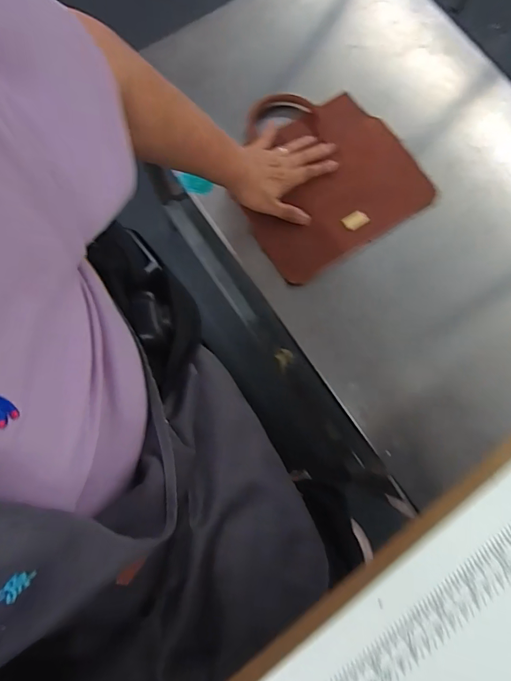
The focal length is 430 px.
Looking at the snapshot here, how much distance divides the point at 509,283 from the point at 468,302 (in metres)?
0.061

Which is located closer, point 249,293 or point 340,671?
point 340,671

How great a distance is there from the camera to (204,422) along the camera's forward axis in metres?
0.450

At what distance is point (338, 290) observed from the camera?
577 mm

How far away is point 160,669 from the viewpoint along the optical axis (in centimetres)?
44.1

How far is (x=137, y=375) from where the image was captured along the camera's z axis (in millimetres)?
348

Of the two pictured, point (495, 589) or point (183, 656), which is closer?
point (495, 589)

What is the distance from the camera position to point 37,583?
0.236 meters

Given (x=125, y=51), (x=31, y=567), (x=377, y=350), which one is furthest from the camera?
(x=377, y=350)

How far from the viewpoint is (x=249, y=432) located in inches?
18.85

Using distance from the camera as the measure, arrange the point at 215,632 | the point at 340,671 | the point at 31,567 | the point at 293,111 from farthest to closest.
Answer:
the point at 293,111 > the point at 215,632 > the point at 340,671 > the point at 31,567

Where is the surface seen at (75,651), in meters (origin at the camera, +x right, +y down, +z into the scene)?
(-0.186, 0.321, 0.443)

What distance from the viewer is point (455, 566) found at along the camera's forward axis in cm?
26.7

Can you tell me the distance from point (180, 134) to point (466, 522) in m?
0.387

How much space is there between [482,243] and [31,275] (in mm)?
573

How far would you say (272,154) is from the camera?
0.589 metres

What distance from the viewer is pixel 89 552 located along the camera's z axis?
0.249m

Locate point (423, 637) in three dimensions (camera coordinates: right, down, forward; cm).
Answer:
(10.1, 17.9, 25.8)

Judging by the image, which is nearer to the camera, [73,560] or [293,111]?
[73,560]

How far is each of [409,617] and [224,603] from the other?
0.772ft

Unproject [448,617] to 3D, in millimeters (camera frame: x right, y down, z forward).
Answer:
(117, 168, 261)

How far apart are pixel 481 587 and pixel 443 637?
3.8 centimetres

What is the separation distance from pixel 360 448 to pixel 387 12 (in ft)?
2.510
